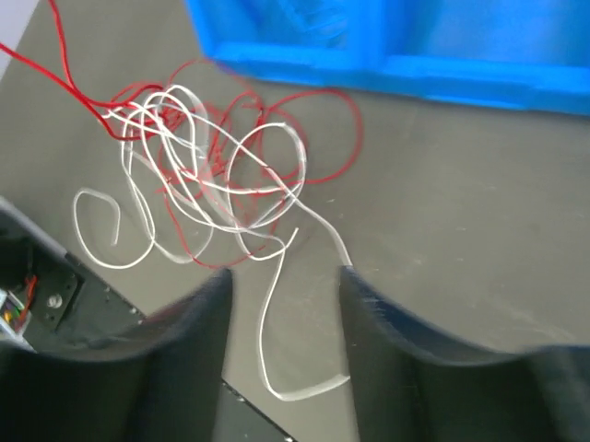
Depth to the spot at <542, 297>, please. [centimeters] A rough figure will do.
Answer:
Maybe 25cm.
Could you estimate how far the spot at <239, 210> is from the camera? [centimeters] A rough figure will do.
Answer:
Estimated at 35cm.
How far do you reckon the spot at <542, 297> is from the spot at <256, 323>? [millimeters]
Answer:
Somewhere around 225mm.
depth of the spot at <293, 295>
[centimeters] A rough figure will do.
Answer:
32cm from the camera.
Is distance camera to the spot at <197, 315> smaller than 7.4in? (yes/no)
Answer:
yes
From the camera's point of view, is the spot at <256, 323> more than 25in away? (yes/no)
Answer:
no
